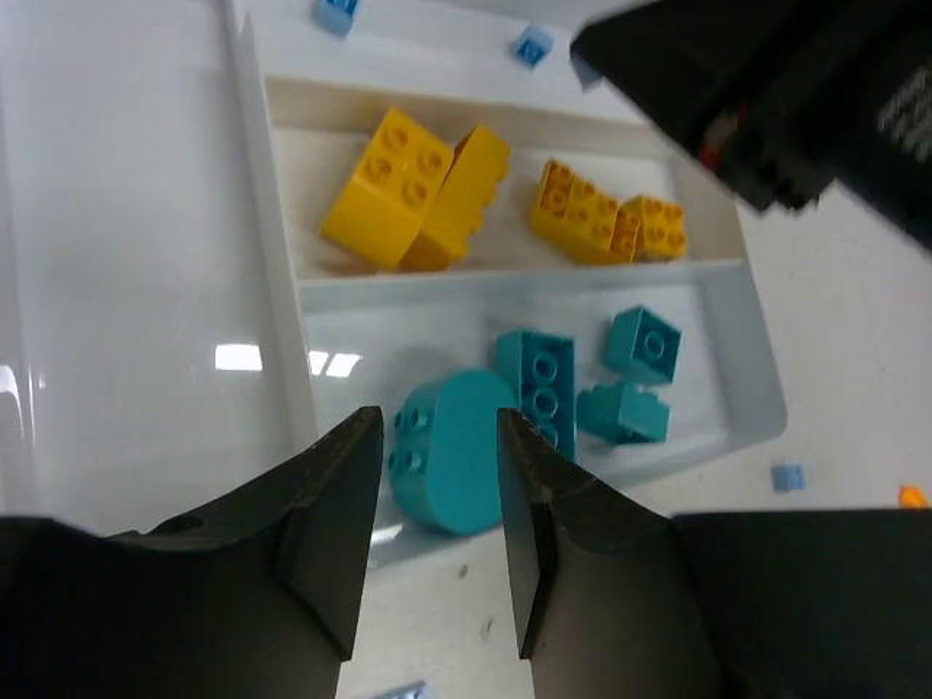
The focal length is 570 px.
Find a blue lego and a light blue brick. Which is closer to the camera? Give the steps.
Blue lego: at (444, 457), depth ≈ 21.2 cm
Light blue brick: at (532, 47), depth ≈ 30.3 cm
Compare the depths: 21.2 < 30.3
Closer to the camera: blue lego
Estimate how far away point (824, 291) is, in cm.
42.7
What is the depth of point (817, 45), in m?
0.152
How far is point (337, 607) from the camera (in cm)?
10.0
